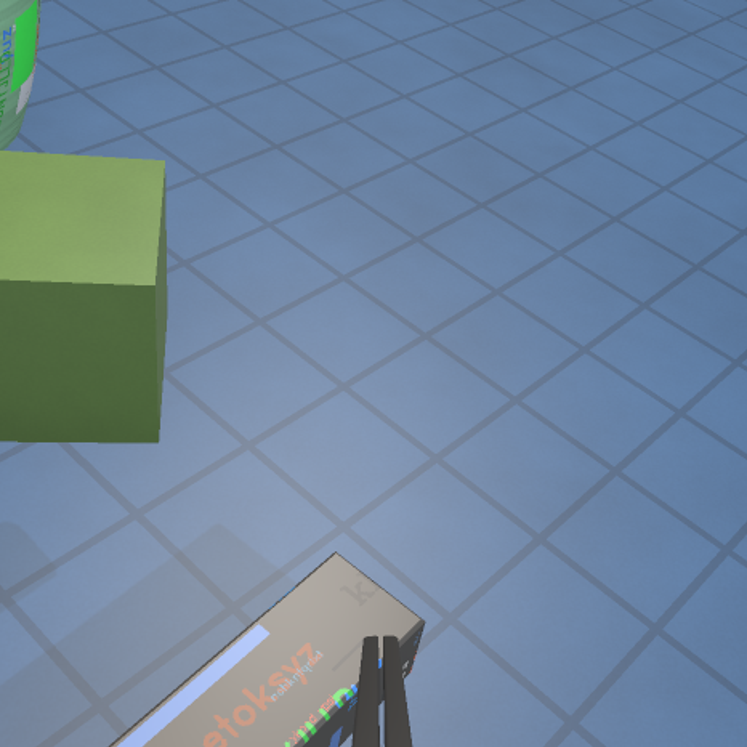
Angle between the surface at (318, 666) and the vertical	90°
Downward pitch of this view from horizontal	43°
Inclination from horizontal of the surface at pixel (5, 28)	85°
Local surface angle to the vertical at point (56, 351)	0°
